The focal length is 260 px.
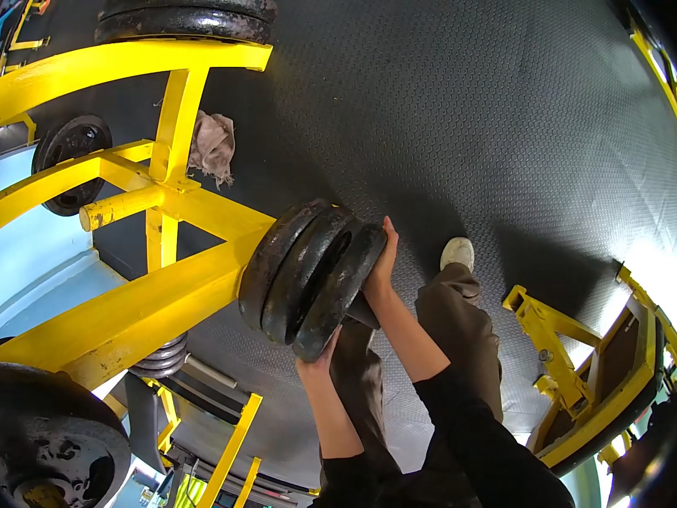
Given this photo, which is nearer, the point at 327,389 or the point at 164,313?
the point at 164,313

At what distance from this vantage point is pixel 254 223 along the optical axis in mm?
462

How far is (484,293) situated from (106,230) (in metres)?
2.015

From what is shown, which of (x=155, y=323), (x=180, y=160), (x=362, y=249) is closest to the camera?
(x=155, y=323)

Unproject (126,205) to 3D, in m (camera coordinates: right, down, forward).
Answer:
(-0.408, -0.092, 0.374)

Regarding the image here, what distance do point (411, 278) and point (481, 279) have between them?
24.7cm

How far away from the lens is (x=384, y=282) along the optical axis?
0.367 m

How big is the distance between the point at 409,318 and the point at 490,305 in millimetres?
640

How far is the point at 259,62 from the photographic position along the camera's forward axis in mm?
575

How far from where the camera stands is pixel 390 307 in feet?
1.165

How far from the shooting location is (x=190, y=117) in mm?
429

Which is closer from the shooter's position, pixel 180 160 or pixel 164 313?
pixel 164 313

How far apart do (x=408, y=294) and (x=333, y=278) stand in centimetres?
56.8

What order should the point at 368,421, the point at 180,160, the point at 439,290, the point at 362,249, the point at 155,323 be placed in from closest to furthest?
the point at 155,323 → the point at 362,249 → the point at 368,421 → the point at 180,160 → the point at 439,290

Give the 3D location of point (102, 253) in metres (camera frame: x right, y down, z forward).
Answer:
(-1.433, 0.007, 1.105)

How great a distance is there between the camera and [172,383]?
50.37 inches

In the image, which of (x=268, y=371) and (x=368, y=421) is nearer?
(x=368, y=421)

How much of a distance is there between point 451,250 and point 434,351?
0.436 metres

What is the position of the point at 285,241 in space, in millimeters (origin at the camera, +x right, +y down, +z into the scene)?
(-69, -15, 331)

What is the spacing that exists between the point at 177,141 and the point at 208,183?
1.136 ft

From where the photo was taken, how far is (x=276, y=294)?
0.324 meters

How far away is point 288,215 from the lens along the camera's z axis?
348 millimetres

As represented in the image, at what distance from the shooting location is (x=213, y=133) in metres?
0.664
